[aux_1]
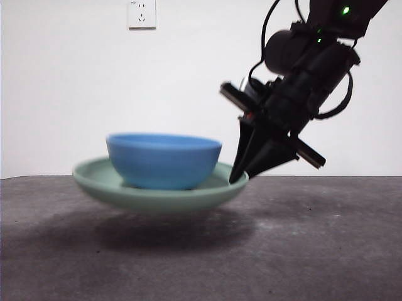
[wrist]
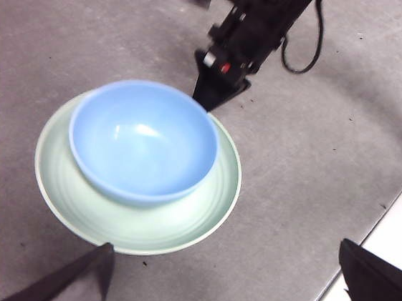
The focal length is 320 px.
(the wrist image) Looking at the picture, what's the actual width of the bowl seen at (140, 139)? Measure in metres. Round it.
0.13 m
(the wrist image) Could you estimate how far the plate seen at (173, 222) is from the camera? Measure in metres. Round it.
0.30 m
